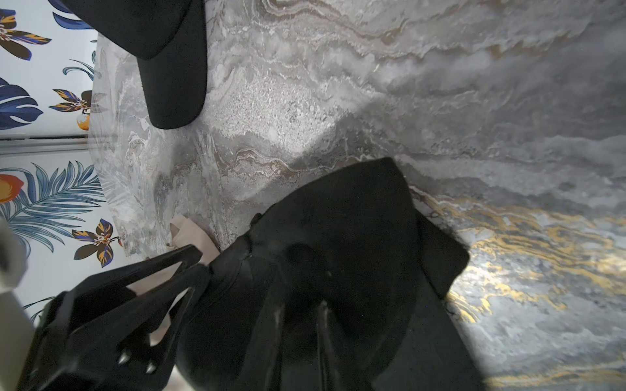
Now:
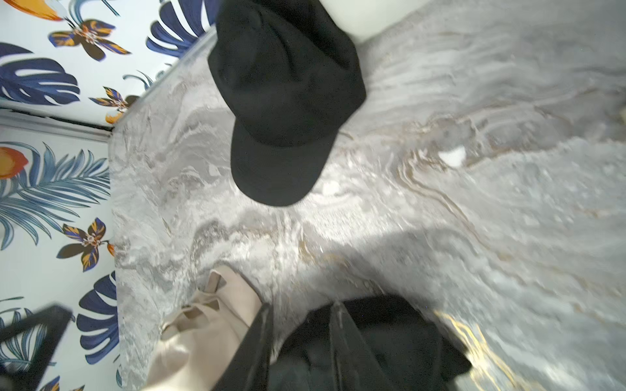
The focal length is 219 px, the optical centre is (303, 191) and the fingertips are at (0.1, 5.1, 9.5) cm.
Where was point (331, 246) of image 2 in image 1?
[236, 143]
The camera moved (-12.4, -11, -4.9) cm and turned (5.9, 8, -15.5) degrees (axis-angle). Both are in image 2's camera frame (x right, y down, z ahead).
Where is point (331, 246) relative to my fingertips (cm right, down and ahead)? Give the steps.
In image 1: (236, 143)
Lens distortion: small
Corrected for the turn = (236, 143) rotated by (-5.9, -8, 15.5) degrees = (216, 144)
Disparity in x = 216 - 331 = -115 px
Pixels from centre = 216 - 303 = -87 px
Depth = (focal length * move right - pixels from centre * move ahead) / disparity = (219 * (-12.4) - (-87) * (-4.9)) / (-115) = (-2715.6 - 426.3) / (-115) = -3141.9 / (-115) = 27.3 cm
Right of the camera ≈ 3.5 cm
Down from the camera ≈ 6.4 cm
Offset = (right, down, depth) - fingertips = (3.5, 6.4, 27.3) - (0.1, 5.1, 9.5) = (3.4, 1.3, 17.8) cm
Between the fingers? no
